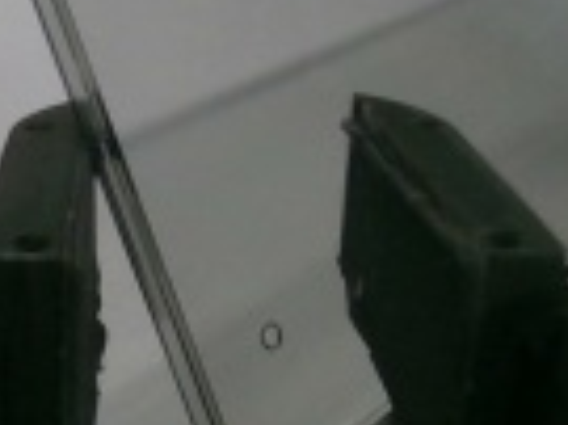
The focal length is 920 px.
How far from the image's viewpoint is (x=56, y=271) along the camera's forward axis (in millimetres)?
72

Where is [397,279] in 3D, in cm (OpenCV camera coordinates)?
(1.0, 0.6, 9.0)

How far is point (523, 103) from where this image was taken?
0.174 m

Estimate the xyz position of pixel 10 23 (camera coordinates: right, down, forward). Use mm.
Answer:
(-64, -44, 205)

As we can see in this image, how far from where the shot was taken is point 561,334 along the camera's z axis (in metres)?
0.076

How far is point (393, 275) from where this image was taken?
9.1 centimetres

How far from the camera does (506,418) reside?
0.080 m

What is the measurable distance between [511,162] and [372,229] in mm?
75

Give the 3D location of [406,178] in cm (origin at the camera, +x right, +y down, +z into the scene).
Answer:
(1.1, -0.3, 9.0)

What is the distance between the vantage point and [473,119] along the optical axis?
0.536ft

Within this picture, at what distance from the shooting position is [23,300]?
72 millimetres

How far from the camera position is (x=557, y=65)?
0.182 metres

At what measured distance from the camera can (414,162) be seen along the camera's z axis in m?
0.091
